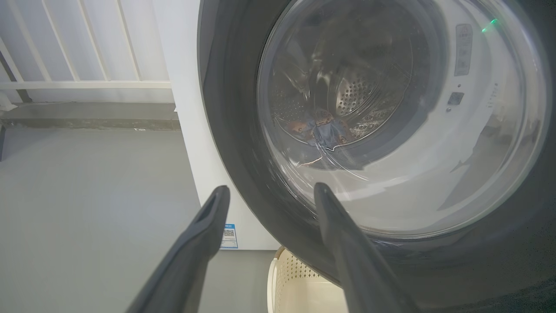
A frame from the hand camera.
Q: Find the distance between point (136, 134) and the camera.
A: 1037 millimeters
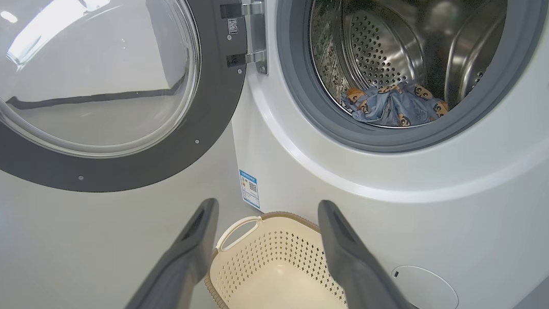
Q: Find the distance between point (233, 286) and the camera.
A: 482 millimeters
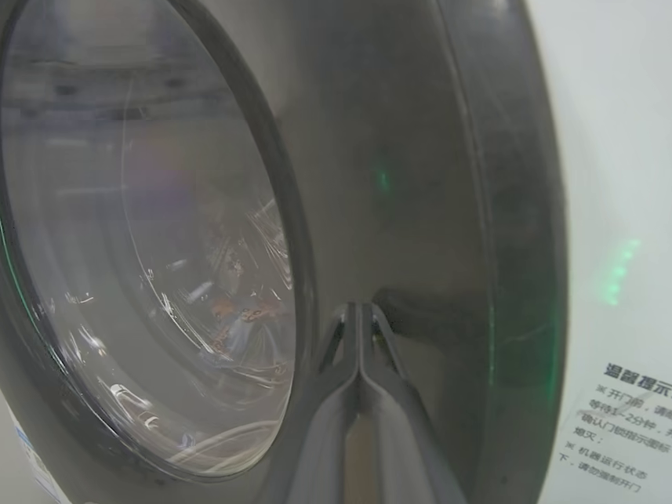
Q: Find the distance between point (619, 157) and the camera.
A: 91 millimeters
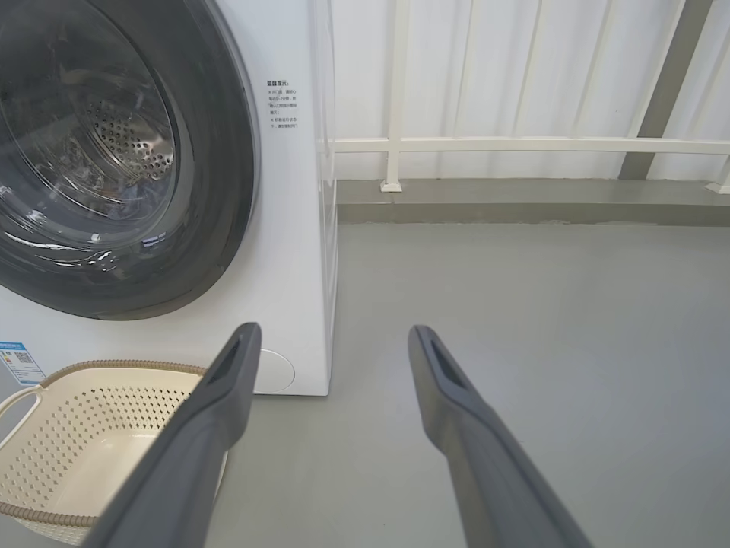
Q: Find the distance between point (497, 50) and the camera.
A: 1083 millimeters
